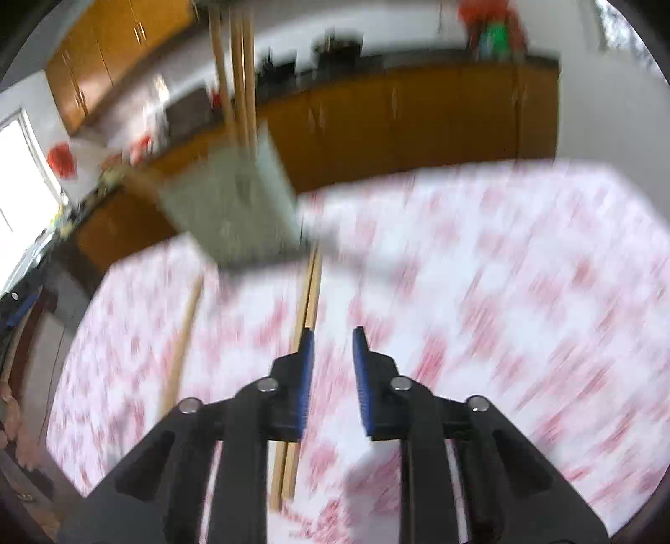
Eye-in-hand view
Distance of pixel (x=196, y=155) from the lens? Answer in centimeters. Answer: Roughly 126.7 centimeters
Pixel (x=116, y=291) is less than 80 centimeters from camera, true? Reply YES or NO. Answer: YES
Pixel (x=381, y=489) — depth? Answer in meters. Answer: Roughly 0.123 meters
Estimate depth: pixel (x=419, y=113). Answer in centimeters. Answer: Roughly 110.8 centimeters
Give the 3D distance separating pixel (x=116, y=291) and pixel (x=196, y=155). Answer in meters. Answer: Roughly 1.193 meters
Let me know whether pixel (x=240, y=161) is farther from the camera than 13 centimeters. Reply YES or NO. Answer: YES
